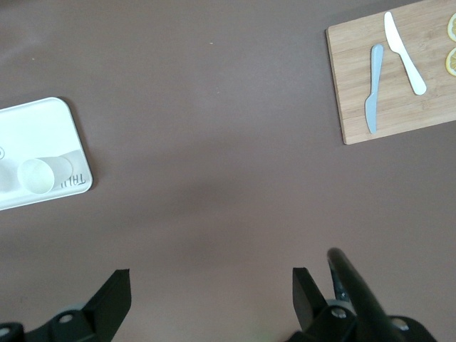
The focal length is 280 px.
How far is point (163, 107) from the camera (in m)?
0.595
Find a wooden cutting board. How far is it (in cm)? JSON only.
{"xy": [422, 21], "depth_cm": 52.6}
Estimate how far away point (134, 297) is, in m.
0.706
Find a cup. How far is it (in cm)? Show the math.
Location: (40, 174)
Opposite edges: (42, 158), (48, 191)
Size in the image = sqrt((48 - 42)^2 + (191 - 158)^2) = 34 px
True size: about 7.0 cm
Depth = focal length * true size / size in the image = 280 * 7.0 / 34 = 57.6 cm
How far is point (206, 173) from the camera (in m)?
0.624
